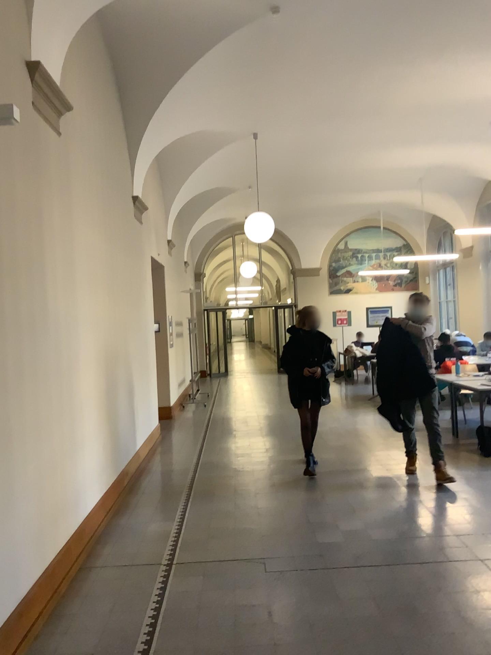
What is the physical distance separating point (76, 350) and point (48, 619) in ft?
5.69

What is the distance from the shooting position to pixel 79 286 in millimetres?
4125

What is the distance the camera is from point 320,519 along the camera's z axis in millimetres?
4340

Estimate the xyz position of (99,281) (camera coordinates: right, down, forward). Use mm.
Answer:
(-1277, -343, 4805)

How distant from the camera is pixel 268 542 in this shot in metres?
3.94

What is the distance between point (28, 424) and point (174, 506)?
2150 mm

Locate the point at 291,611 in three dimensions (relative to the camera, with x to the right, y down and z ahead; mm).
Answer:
(259, 1598, 2988)

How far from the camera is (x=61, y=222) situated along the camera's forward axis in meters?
3.75

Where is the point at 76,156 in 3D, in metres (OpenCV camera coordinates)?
(-1.33, -1.30, 4.30)

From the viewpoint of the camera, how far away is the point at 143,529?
4273 millimetres

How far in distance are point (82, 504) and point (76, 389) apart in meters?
0.85

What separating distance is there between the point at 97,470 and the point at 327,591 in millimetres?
2191

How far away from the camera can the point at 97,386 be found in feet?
15.0

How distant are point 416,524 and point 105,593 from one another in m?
2.31

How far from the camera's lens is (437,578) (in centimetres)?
330

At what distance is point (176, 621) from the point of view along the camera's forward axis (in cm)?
294

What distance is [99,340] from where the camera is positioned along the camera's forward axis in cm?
473
